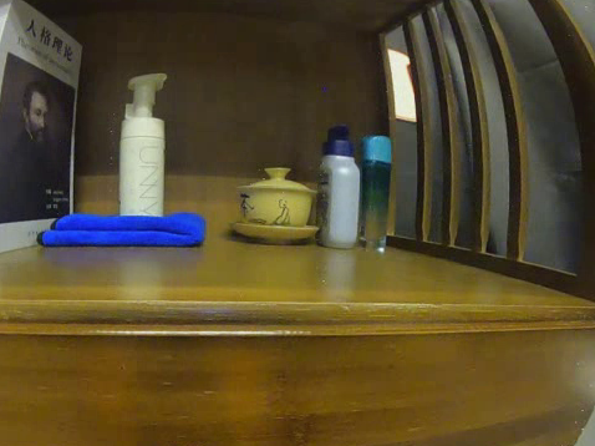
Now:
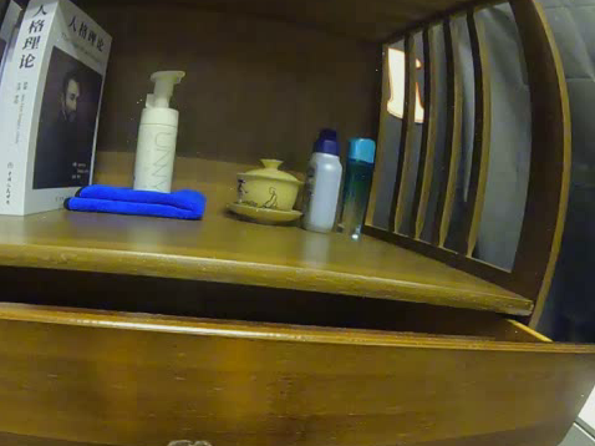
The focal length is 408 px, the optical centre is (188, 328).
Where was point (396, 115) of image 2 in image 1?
[408, 108]
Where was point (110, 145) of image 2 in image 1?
[91, 168]
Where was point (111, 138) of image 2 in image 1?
[91, 161]
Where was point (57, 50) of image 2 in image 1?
[13, 57]
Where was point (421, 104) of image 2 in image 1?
[434, 93]
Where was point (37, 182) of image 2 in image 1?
[1, 215]
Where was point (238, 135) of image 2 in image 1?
[235, 146]
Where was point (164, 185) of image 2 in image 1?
[155, 207]
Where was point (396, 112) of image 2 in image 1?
[407, 105]
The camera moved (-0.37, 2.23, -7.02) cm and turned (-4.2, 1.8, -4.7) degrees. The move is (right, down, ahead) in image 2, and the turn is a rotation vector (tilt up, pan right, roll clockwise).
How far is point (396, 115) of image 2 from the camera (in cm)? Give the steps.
Match in image 1: (408, 108)
Lens distortion: too large to triangulate
Depth: about 42.4 cm
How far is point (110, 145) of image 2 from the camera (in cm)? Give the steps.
Match in image 1: (91, 168)
Lens distortion: too large to triangulate
Depth: about 50.3 cm
